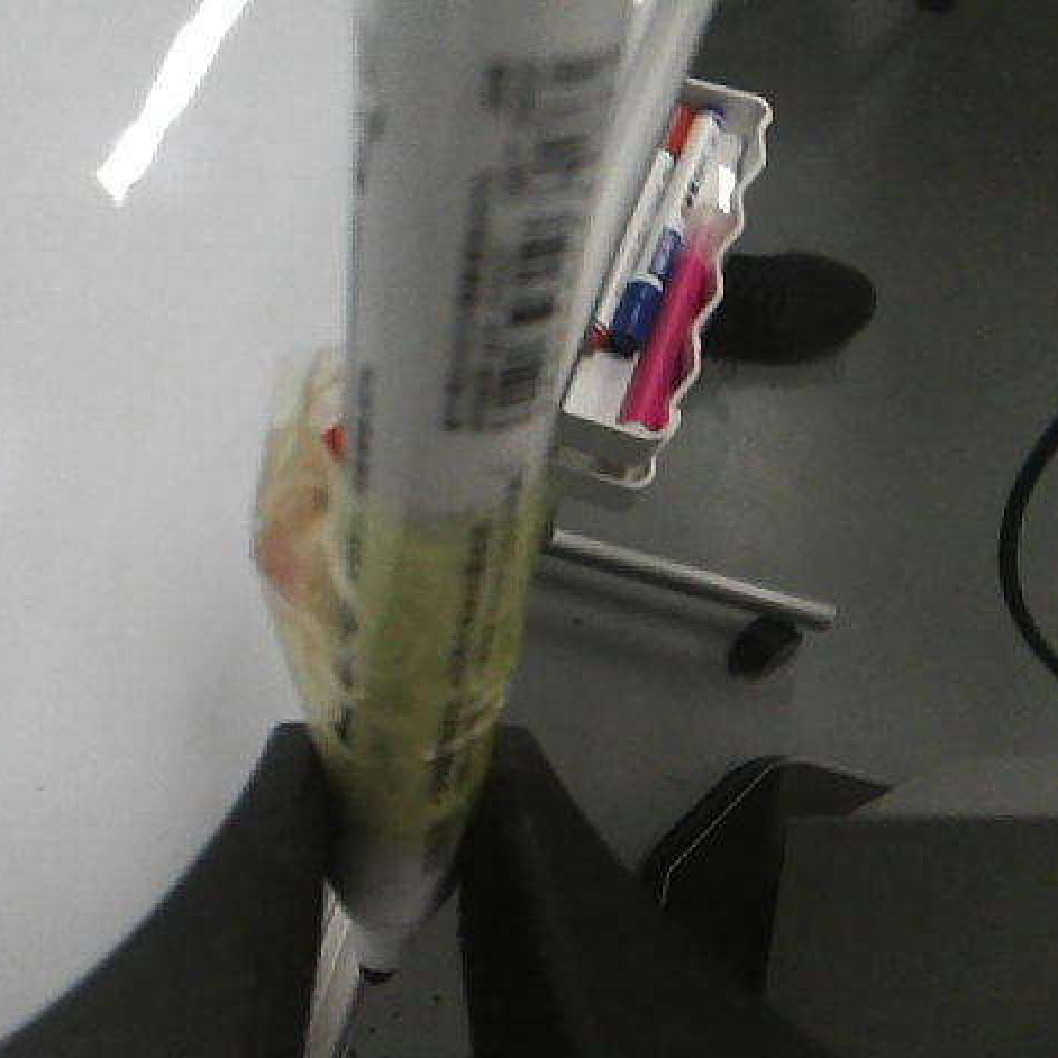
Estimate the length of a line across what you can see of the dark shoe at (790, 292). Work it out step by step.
Physical size: about 14.3 cm
Endpoints: (790, 252), (790, 365)
Apparent size = 365 - 252 = 113 px
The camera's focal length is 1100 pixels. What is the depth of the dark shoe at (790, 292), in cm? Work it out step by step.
Depth = focal length * physical size / apparent size = 1100 * 14.3 / 113 = 139.2 cm
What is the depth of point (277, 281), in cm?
24.5
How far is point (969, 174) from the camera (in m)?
1.521
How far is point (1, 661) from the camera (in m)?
0.196
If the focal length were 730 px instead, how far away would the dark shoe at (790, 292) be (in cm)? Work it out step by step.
Depth = focal length * physical size / apparent size = 730 * 14.3 / 113 = 92.4 cm
